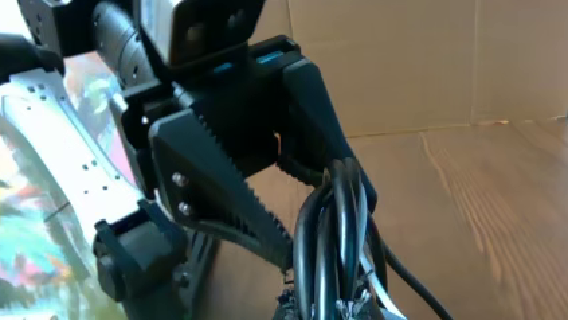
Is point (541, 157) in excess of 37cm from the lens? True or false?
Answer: true
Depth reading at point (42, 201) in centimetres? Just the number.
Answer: 116.4
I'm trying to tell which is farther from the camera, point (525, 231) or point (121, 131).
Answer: point (525, 231)
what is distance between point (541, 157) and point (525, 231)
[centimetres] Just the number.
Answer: 26.4
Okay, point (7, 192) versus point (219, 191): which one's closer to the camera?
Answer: point (219, 191)
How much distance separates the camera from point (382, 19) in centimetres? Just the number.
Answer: 89.6
